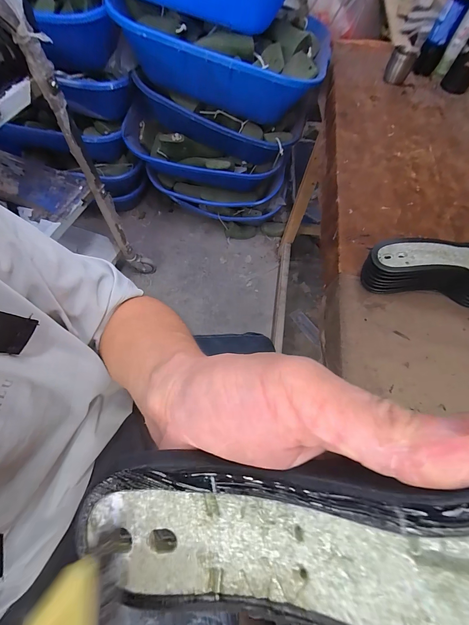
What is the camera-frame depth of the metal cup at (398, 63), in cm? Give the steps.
Edges: (406, 47), (389, 84)
True span parallel to the image plane ≈ 10.1 cm
Apparent span = sqrt((406 - 389)^2 + (84 - 47)^2) = 41 px
Focal length ≈ 270 px
Depth = focal length * true span / apparent span = 270 * 10.1 / 41 = 66.5 cm
